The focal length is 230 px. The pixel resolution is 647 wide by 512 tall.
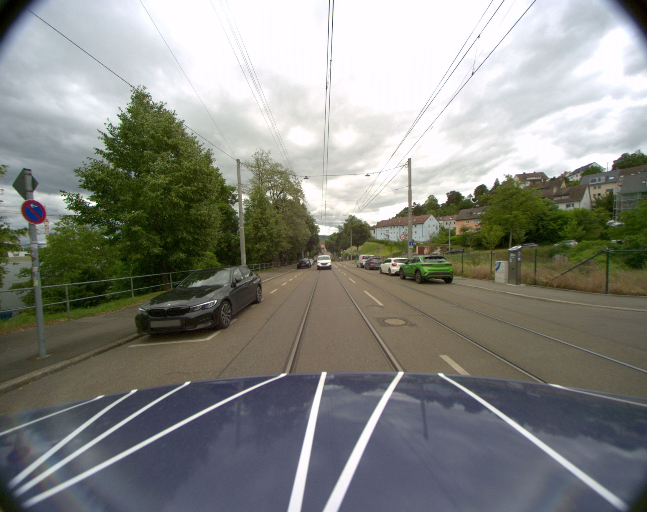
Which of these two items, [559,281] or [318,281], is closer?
[559,281]

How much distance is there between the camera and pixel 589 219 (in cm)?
4777

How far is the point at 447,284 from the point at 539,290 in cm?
355

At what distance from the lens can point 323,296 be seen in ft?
31.4

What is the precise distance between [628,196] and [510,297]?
82786 millimetres

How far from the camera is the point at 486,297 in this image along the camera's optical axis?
343 inches

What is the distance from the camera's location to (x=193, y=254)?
1048cm

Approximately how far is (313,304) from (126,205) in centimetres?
783

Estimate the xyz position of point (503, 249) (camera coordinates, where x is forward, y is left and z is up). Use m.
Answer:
(49.16, -38.70, 2.00)

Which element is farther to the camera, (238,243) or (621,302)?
(238,243)

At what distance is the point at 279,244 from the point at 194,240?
643 inches

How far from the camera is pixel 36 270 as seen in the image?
127 feet

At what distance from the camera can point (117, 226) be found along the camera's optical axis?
361 inches

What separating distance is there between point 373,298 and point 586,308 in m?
6.08

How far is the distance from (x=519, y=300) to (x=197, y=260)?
42.0 feet

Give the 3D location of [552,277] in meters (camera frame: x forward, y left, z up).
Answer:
(10.00, -10.01, -0.81)

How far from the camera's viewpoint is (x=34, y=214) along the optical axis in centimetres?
393

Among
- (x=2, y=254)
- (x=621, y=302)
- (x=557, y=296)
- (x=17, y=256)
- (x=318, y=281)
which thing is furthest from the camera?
(x=318, y=281)

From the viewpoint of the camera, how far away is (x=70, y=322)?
244 inches

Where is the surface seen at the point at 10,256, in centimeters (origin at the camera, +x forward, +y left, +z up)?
(464, 642, 4)

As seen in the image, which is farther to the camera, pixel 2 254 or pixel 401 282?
pixel 401 282

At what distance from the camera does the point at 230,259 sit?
25.3 meters

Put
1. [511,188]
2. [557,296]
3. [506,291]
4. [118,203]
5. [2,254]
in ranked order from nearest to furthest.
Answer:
[2,254] → [557,296] → [118,203] → [506,291] → [511,188]
